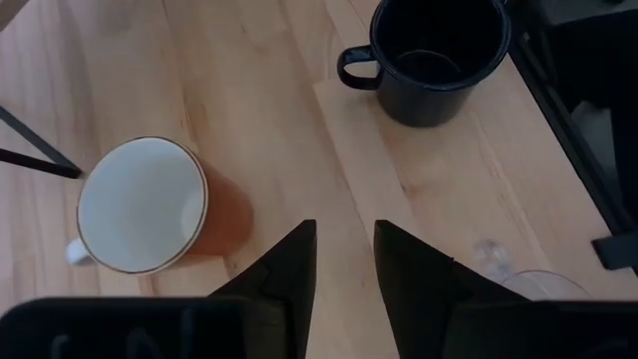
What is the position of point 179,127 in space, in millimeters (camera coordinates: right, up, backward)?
(-155, 61, -353)

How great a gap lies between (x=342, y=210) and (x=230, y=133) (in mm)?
145

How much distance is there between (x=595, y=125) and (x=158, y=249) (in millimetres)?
378

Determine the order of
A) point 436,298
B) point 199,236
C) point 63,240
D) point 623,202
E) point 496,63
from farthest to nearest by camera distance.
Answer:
point 63,240 > point 623,202 > point 496,63 > point 199,236 > point 436,298

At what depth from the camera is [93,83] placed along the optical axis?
0.383 m

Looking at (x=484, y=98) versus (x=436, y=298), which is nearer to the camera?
(x=436, y=298)

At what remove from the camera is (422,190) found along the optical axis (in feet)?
0.992

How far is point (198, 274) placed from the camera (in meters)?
0.312

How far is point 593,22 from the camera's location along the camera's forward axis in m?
0.307

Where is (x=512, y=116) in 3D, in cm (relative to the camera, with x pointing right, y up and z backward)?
(18.4, 6.4, -30.7)

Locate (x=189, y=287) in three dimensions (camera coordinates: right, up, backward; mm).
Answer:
(-127, -102, -310)

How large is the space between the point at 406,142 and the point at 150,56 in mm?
314

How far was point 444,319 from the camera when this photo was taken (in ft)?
0.196

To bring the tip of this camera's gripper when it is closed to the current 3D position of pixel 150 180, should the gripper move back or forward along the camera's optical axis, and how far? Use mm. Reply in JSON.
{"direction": "forward", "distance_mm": 106}

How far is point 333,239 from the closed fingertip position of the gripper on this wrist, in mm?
196

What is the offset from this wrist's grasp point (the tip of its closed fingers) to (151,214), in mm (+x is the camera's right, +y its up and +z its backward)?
(-121, -2, -100)

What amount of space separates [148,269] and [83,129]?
26.6 cm

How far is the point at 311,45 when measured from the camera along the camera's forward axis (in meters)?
0.355

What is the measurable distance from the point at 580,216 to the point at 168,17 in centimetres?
48.7

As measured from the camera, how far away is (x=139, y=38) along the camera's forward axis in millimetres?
389

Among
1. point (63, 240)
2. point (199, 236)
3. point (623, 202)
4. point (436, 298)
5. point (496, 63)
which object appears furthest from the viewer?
point (63, 240)

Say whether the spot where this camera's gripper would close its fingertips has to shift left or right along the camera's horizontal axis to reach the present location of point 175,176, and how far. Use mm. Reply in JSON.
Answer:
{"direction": "left", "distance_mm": 106}

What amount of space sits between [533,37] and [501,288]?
33.2cm

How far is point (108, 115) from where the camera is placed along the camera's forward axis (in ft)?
1.213

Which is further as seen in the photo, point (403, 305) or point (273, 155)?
point (273, 155)

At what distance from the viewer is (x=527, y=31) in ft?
0.991

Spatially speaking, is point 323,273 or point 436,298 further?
point 323,273
